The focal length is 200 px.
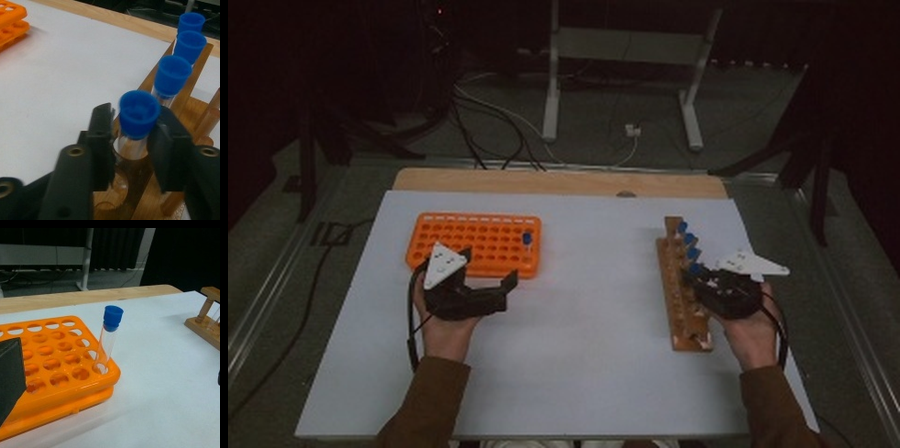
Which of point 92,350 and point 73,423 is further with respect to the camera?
point 92,350

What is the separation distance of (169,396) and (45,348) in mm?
169

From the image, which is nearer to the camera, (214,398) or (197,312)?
(214,398)

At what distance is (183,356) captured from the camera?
338 millimetres

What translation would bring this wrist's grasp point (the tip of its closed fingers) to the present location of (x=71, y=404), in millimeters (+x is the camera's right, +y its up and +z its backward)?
(-45, -60, -86)

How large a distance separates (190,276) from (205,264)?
0.12 metres

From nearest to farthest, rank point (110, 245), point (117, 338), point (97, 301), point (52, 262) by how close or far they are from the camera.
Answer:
point (117, 338), point (97, 301), point (52, 262), point (110, 245)

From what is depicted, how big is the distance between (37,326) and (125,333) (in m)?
0.16

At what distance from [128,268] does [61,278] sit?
3.361ft

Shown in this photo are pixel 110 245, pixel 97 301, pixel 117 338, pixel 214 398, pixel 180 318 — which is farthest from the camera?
pixel 110 245

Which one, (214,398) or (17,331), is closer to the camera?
(17,331)

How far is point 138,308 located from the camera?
1.466ft

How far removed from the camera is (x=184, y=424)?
233 millimetres

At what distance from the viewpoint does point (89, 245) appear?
1651 millimetres

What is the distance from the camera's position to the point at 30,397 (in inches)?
6.55

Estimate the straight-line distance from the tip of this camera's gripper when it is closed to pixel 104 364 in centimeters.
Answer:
9.4

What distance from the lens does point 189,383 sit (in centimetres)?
29.0

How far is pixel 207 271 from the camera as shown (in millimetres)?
1135

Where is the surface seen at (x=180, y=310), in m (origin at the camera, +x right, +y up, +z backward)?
(0.167, 0.065, -0.480)

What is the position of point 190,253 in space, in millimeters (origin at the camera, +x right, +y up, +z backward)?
(483, 513, -1214)

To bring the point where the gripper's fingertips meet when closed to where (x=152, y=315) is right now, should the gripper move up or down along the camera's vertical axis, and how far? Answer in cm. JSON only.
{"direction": "up", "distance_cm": 5.6}

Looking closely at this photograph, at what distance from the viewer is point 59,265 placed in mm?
2127

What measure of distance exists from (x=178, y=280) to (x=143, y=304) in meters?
0.98

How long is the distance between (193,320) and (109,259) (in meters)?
2.16

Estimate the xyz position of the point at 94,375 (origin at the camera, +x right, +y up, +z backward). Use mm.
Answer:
(-17, -38, -202)

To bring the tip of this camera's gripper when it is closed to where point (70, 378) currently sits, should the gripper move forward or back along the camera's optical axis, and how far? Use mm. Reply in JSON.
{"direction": "forward", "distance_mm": 78}

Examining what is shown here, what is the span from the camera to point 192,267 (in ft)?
4.00
